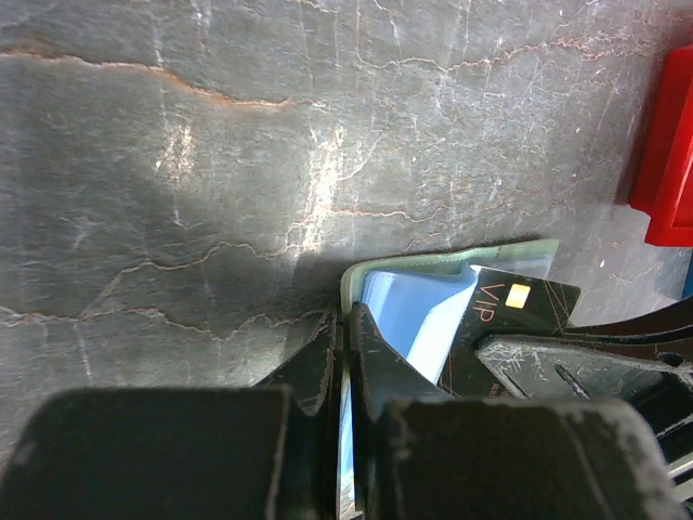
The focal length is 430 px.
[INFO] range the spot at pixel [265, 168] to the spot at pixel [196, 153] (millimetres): 19
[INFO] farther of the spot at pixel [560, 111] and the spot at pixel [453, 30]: spot at pixel [560, 111]
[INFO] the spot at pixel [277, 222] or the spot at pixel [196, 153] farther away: spot at pixel [277, 222]
